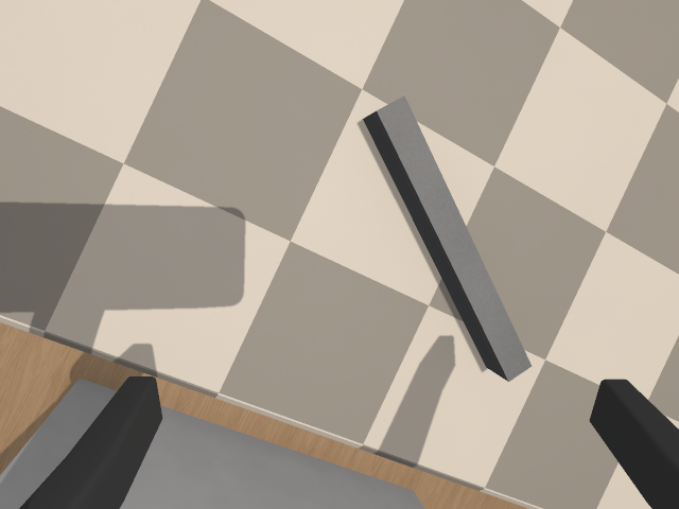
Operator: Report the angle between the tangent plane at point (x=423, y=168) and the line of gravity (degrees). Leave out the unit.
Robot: 90
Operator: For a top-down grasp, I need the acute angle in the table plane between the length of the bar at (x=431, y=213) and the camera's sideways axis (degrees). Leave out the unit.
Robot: 61
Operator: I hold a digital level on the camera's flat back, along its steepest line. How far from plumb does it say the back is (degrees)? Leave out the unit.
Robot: 75
